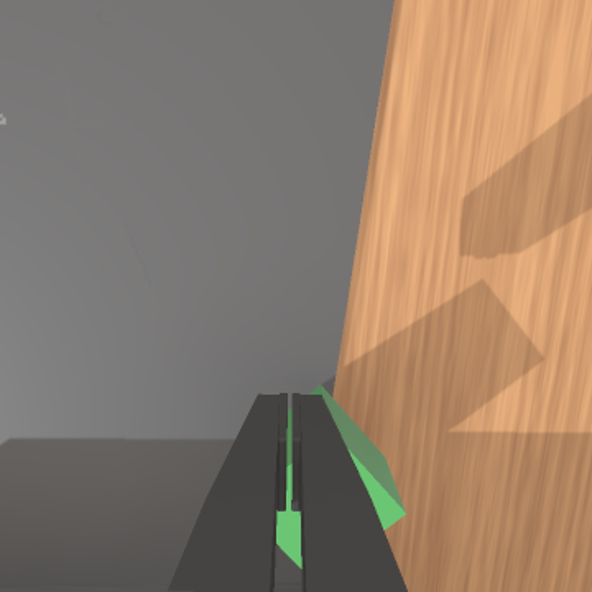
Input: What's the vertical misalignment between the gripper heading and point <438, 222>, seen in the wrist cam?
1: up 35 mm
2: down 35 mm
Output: 1
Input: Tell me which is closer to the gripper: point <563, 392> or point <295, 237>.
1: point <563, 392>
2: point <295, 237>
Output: 2
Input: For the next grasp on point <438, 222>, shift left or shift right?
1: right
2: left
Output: 1
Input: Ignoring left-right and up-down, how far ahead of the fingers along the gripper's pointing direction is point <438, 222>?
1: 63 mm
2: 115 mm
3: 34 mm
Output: 3
